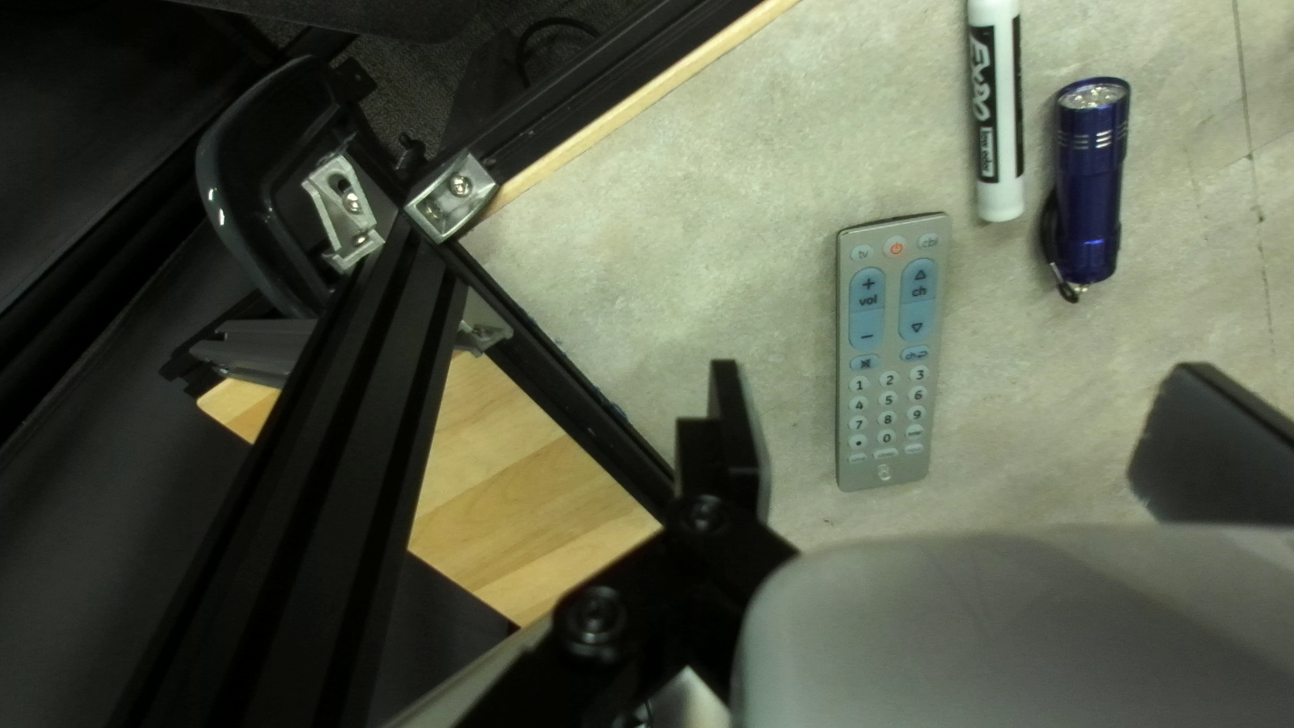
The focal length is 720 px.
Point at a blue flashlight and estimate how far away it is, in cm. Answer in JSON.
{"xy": [1080, 216], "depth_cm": 30.7}
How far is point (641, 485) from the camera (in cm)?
37.8
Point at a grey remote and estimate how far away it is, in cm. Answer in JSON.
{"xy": [891, 251], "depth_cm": 30.7}
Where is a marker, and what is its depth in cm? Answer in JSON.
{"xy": [1004, 39], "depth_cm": 26.0}
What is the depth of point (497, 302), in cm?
31.1
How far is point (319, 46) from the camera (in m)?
1.041
